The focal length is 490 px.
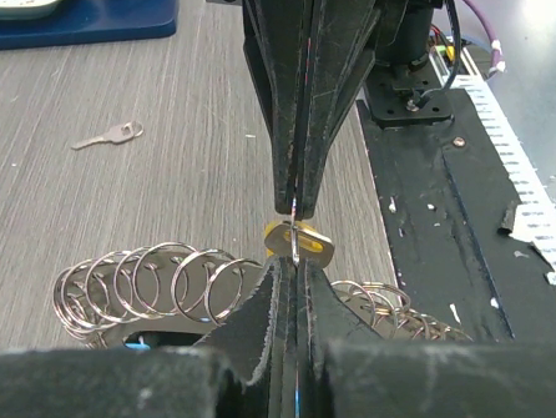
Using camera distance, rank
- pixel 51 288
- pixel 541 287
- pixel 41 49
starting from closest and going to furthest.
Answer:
pixel 541 287, pixel 51 288, pixel 41 49

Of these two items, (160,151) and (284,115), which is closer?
(284,115)

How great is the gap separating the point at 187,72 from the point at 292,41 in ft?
1.21

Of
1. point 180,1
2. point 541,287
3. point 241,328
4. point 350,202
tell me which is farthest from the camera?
point 180,1

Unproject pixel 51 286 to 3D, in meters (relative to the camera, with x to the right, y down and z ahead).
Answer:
(-0.148, 0.051, 0.329)

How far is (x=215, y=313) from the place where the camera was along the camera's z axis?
30.6 centimetres

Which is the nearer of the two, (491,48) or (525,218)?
(525,218)

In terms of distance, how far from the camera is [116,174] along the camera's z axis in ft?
1.30

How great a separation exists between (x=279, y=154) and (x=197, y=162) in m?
0.26

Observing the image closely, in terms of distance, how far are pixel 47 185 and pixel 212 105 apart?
15.4cm

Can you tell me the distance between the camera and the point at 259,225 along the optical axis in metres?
0.35

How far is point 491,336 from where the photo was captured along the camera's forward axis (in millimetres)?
287

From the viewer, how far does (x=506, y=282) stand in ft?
1.01

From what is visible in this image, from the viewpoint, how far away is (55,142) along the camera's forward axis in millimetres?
425

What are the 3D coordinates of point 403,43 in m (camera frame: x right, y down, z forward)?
(0.113, -0.150, 0.436)

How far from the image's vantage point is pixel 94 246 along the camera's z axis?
0.35 m

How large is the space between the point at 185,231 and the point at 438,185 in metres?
0.19

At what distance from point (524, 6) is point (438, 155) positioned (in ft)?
0.95

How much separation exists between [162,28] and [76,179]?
0.714 ft

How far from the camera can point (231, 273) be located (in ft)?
1.06

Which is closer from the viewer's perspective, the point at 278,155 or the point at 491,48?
the point at 278,155

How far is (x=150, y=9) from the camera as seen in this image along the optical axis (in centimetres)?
56.5

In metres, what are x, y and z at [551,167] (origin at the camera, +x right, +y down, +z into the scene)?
(0.218, -0.033, 0.376)
